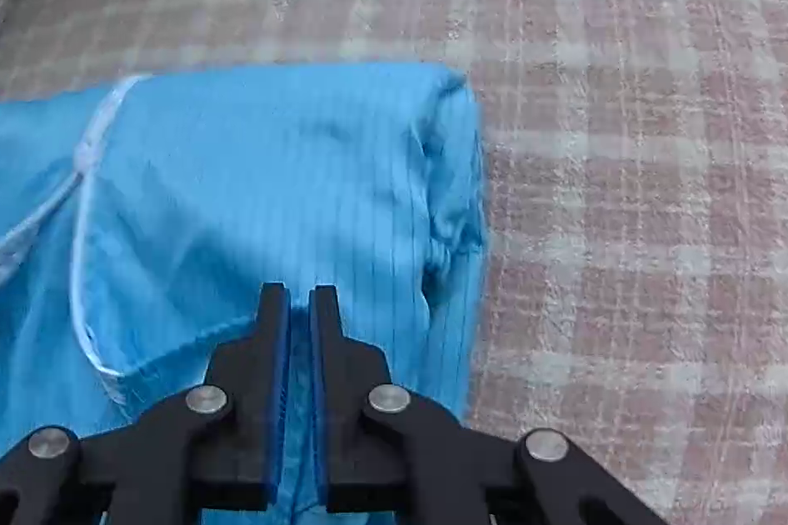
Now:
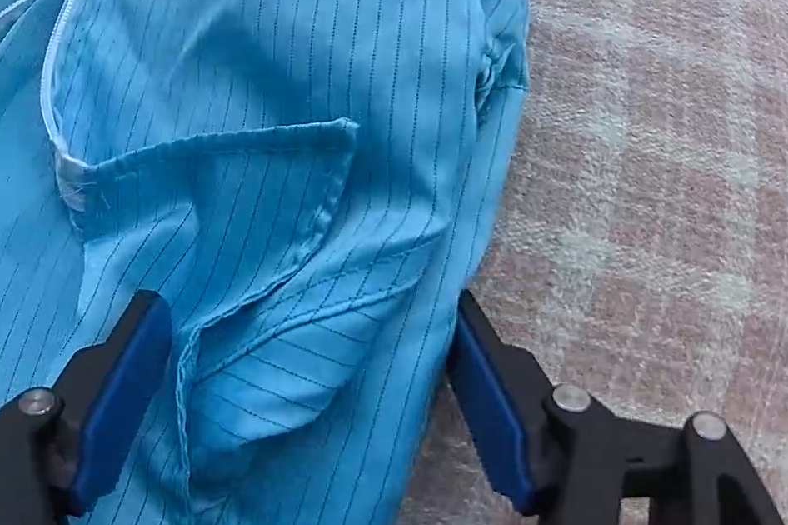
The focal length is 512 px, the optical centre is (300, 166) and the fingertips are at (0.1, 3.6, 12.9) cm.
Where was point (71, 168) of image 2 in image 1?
[108, 376]
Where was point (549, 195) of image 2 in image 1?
[518, 324]
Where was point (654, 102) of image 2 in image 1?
[609, 213]
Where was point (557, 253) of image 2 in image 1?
[529, 372]
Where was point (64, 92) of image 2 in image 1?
[94, 306]
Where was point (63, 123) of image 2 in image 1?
[97, 336]
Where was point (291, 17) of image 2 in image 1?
[262, 231]
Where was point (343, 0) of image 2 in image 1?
[304, 216]
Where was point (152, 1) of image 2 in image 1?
[147, 214]
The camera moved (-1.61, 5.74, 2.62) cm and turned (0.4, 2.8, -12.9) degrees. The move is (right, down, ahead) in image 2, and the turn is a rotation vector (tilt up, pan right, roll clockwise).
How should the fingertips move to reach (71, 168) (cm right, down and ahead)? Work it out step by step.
In image 1: (108, 376)
Lens distortion: too large to triangulate
Depth by eye ≈ 11.3 cm
Right of the camera ≈ -5.5 cm
Down from the camera ≈ 0.1 cm
From the fingertips = (right, down, depth) - fingertips = (-5.5, 0.1, 11.3) - (0.1, 3.6, 12.9) = (-5.6, -3.5, -1.6) cm
Between the fingers? no
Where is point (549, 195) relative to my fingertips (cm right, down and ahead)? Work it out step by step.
In image 1: (518, 324)
Lens distortion: too large to triangulate
Depth by eye ≈ 12.3 cm
Right of the camera ≈ 6.5 cm
Down from the camera ≈ 0.8 cm
From the fingertips = (right, down, depth) - fingertips = (6.5, 0.8, 12.3) - (0.1, 3.6, 12.9) = (6.4, -2.8, -0.6) cm
Between the fingers? no
